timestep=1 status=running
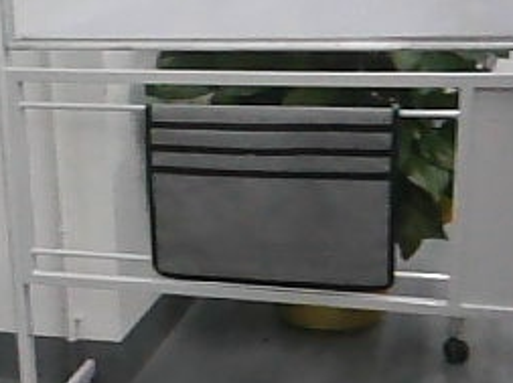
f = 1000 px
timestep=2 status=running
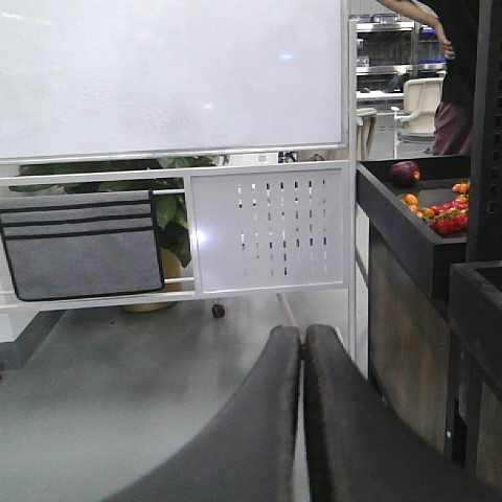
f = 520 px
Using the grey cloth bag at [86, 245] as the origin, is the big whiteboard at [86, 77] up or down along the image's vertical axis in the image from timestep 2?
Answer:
Up
